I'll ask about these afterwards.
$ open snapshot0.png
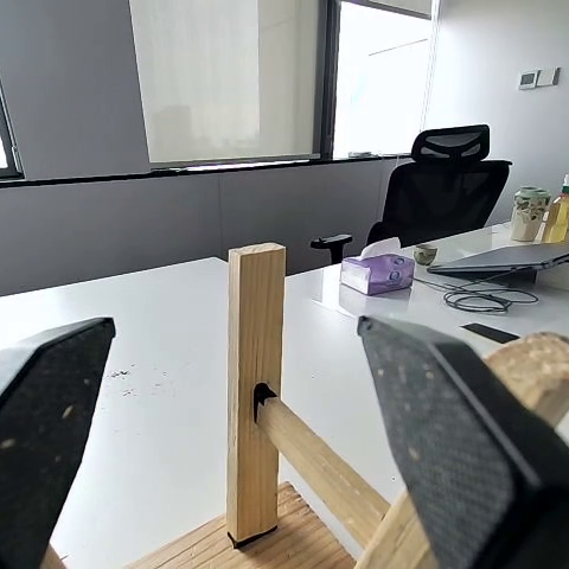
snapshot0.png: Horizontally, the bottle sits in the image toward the right.
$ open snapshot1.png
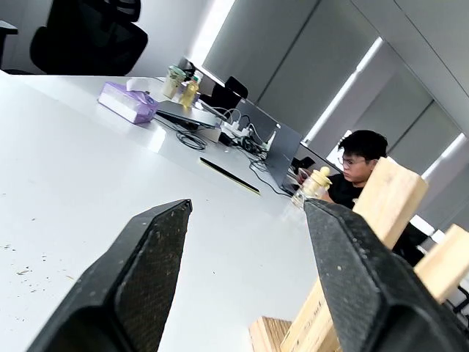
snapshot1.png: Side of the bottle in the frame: right.
